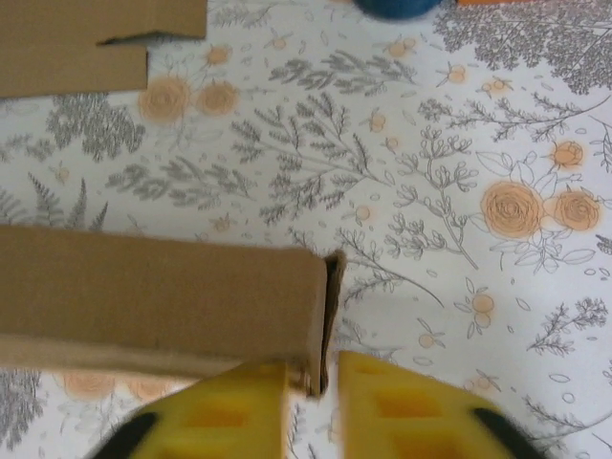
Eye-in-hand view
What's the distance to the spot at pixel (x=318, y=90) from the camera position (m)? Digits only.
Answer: 0.274
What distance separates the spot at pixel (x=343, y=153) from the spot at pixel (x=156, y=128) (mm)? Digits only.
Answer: 140
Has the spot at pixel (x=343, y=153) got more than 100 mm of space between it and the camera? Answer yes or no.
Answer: yes
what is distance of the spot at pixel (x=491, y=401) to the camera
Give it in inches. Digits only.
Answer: 8.6
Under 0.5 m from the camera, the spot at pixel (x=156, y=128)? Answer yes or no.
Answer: yes
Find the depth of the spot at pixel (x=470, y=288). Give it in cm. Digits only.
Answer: 23.4
